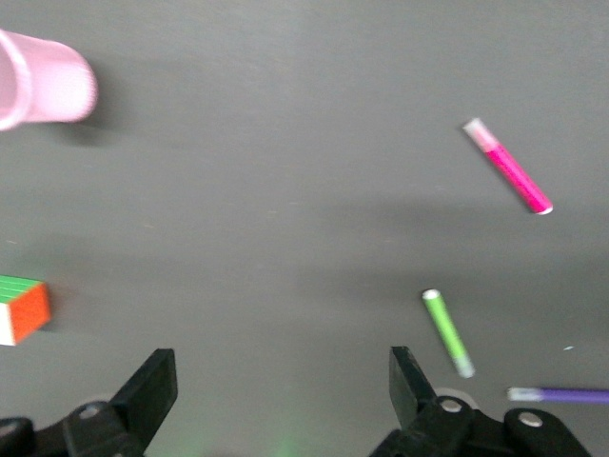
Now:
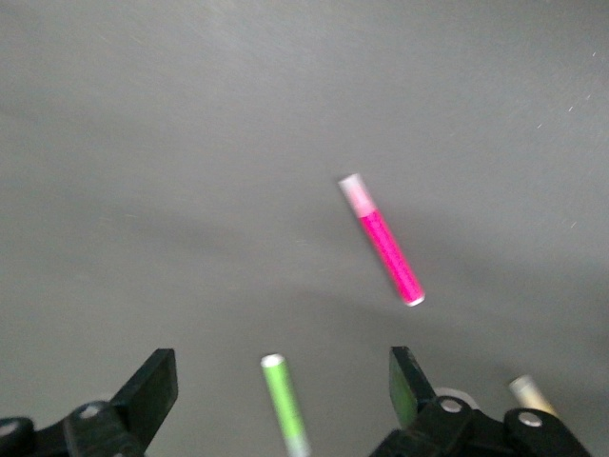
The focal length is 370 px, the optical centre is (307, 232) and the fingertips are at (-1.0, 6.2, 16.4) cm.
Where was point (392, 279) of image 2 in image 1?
[521, 197]
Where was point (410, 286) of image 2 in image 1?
[539, 200]
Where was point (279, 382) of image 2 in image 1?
[441, 311]
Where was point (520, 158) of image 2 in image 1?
out of view
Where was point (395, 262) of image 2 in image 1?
[523, 182]
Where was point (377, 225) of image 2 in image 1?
[503, 155]
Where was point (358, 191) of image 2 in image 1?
[481, 132]
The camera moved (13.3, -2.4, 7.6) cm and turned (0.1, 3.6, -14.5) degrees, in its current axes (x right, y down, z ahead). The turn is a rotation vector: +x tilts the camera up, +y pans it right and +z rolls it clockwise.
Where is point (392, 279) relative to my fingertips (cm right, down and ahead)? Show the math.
Same point in image 1: (521, 197)
Lens distortion: small
Corrected for the turn = (521, 197) rotated by (-0.1, -3.6, 14.5) degrees = (493, 249)
Shift in x = 493 - 392 = 101 px
Pixels from centre = 493 - 307 = 186 px
Depth = (focal length × move right - pixels from centre × move ahead) / shift = (370 × 13.3 - 186 × 7.6) / 101 = (4921 - 1413.6) / 101 = 3507.4 / 101 = 34.7 cm
Right of the camera = (x - centre x) × depth / focal length = (392 - 307) × 34.7 / 370 = 8.0 cm
Down from the camera = (y - centre y) × depth / focal length = (279 - 232) × 34.7 / 370 = 4.4 cm
Offset = (right, down, depth) - fingertips = (8.0, 4.4, 34.7) - (-1.0, 6.2, 16.4) = (9.0, -1.8, 18.3) cm
Between the fingers? no
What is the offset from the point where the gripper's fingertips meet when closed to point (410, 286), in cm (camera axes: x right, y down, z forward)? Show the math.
Same point in image 1: (539, 200)
Lens distortion: small
Corrected for the turn = (539, 200) rotated by (-0.1, -3.6, 14.5) degrees = (509, 256)
Shift in x = 509 - 410 = 99 px
Pixels from centre = 509 - 307 = 202 px
Depth = (focal length × move right - pixels from centre × move ahead) / shift = (370 × 13.3 - 202 × 7.6) / 99 = (4921 - 1535.2) / 99 = 3385.8 / 99 = 34.2 cm
Right of the camera = (x - centre x) × depth / focal length = (410 - 307) × 34.2 / 370 = 9.5 cm
Down from the camera = (y - centre y) × depth / focal length = (286 - 232) × 34.2 / 370 = 5.0 cm
Offset = (right, down, depth) - fingertips = (9.5, 5.0, 34.2) - (-1.0, 6.2, 16.4) = (10.5, -1.2, 17.8) cm
Between the fingers? no
